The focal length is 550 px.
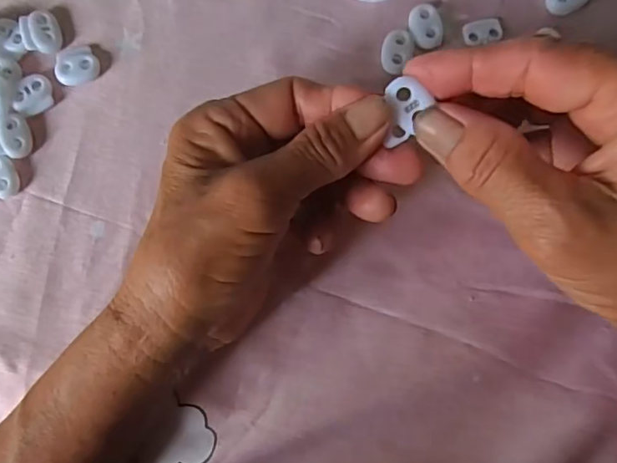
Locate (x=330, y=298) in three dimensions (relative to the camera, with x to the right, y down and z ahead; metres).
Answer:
(0.010, 0.033, 0.264)

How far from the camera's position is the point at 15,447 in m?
0.200

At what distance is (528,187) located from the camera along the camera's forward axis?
185 millimetres

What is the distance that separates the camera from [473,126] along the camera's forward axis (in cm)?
19.4

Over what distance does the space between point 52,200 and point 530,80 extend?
214 millimetres

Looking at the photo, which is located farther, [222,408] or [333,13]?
[333,13]

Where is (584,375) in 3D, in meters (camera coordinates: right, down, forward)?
(0.125, 0.066, 0.261)

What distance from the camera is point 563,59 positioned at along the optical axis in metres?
0.182

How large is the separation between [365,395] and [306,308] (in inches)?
1.88

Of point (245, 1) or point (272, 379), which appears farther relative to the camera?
point (245, 1)

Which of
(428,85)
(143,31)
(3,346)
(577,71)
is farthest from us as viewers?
(143,31)

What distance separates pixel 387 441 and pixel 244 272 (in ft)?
0.374

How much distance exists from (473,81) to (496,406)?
146 millimetres

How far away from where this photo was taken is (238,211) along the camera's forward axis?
187mm

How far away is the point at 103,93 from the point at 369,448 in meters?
0.216

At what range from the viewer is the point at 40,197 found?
0.856 feet

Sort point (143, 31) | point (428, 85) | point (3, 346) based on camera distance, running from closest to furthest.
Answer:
point (428, 85), point (3, 346), point (143, 31)

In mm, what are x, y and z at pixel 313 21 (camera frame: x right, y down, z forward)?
(1, -107, 286)

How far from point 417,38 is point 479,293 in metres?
0.129

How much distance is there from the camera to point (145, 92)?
0.273 meters

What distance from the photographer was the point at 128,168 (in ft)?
0.873

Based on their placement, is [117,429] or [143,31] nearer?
[117,429]

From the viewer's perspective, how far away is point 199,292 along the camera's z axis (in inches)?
7.42
